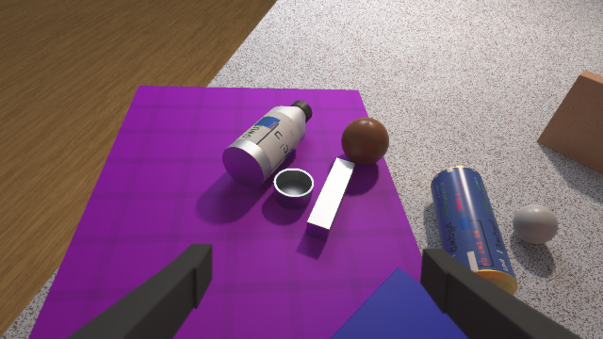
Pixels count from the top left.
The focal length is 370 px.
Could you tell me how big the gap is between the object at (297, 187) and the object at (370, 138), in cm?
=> around 5.9 cm
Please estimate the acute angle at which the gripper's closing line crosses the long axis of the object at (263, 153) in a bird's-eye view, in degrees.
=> around 62 deg
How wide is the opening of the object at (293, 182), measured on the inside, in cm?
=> around 3.8 cm
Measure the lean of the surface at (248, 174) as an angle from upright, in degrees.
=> around 0 deg
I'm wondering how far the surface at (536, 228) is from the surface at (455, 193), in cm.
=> around 8.6 cm
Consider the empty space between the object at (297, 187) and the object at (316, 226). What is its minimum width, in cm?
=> around 1.0 cm
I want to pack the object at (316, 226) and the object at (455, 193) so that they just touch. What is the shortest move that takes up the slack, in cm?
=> around 8.5 cm
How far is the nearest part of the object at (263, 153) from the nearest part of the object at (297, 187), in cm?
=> around 0.6 cm
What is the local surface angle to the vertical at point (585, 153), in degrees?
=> around 0 deg
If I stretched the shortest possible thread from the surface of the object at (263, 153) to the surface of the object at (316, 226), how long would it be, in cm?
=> around 4.9 cm
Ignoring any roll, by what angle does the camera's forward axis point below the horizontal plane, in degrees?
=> around 43 deg
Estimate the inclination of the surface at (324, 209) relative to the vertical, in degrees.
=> around 90 deg
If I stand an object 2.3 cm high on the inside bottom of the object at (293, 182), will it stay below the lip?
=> no
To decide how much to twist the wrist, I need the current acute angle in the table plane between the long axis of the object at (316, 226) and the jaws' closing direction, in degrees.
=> around 70 deg
